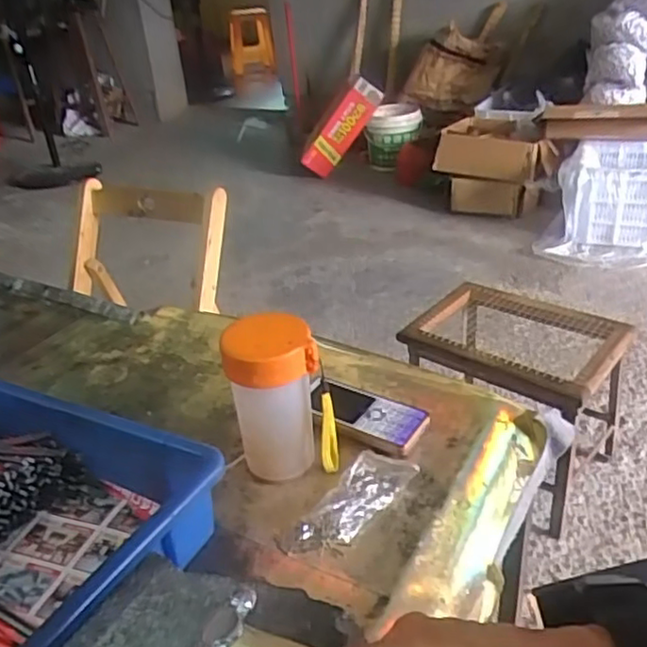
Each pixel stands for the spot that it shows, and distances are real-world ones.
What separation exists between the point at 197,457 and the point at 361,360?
24.8cm

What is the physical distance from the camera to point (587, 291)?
187.1 cm

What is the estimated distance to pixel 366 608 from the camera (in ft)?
1.447

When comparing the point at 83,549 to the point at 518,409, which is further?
the point at 518,409

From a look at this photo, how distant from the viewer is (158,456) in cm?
50.3

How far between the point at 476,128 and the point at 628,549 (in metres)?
1.834

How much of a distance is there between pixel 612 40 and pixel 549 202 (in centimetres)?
57.9

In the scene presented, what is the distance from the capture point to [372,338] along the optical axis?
1726 millimetres

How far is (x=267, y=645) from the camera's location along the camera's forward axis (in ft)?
1.137

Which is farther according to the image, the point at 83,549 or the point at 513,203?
the point at 513,203

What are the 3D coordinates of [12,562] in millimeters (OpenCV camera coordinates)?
(-233, 179, 488)

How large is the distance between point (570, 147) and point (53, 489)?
7.283ft

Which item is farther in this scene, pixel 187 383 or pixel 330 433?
pixel 187 383

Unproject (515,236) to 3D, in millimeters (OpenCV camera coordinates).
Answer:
(656, -298, 2225)

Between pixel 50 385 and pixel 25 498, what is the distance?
18.3cm

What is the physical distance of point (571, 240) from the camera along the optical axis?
6.885ft

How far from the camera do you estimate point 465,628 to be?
0.307 m

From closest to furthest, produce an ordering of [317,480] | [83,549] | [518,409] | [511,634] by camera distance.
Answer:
[511,634] → [83,549] → [317,480] → [518,409]

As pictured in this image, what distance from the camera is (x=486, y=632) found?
301 mm

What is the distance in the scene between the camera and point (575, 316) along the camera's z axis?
1165 mm

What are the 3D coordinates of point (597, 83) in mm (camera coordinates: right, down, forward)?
(1002, -878, 2381)

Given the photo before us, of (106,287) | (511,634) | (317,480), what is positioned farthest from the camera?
(106,287)

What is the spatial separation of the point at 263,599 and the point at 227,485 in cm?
17.7
